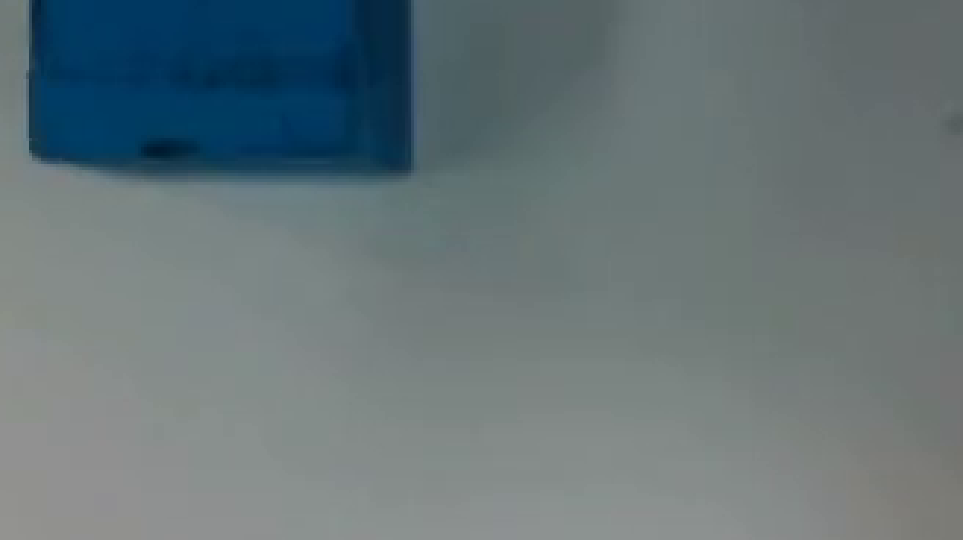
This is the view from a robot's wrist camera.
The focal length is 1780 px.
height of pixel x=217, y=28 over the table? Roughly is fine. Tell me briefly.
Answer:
It's 5 centimeters up.
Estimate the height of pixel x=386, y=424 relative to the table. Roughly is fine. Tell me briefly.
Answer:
Its height is 0 centimeters.
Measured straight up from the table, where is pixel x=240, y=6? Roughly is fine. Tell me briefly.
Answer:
Its height is 5 centimeters.
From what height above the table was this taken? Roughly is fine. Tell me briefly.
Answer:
The camera is at 30 centimeters.
